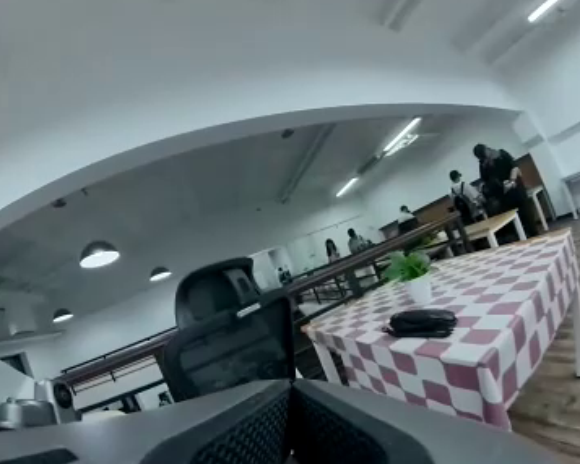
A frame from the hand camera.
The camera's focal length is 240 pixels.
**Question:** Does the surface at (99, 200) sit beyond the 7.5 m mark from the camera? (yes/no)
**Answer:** no

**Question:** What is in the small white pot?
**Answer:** A green leafy plant.

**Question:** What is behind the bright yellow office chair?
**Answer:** The chair is black; a railing is behind it.

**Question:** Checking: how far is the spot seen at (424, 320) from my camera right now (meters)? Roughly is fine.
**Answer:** 0.6 m

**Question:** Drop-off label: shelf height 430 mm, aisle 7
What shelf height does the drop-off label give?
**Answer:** 430 mm

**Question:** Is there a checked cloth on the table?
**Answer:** Yes, there is.

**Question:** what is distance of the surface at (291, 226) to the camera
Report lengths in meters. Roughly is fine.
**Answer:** 6.3 m

